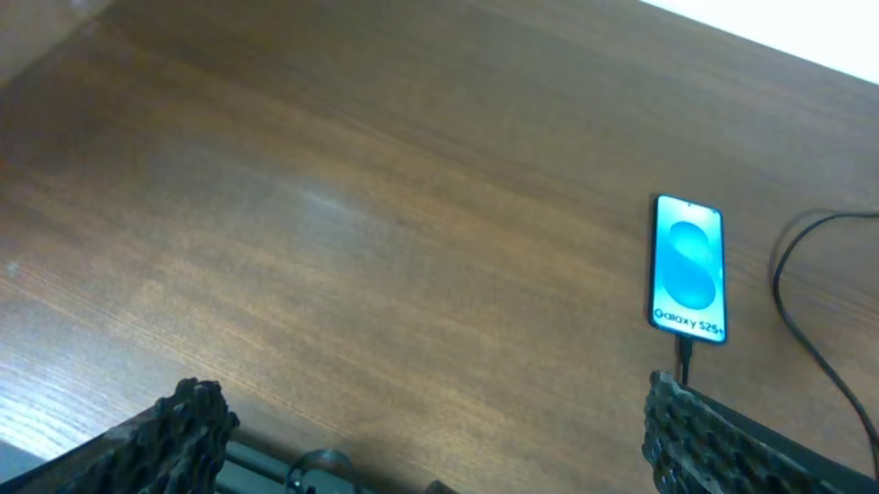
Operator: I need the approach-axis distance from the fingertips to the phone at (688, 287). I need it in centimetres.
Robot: 31.4
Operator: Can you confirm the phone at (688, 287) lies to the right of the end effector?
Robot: Yes
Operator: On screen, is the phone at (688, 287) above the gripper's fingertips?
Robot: Yes
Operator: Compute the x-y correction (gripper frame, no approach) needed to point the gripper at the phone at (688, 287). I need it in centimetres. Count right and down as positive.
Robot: (25.0, 16.0)
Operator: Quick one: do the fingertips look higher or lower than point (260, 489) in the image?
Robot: Higher
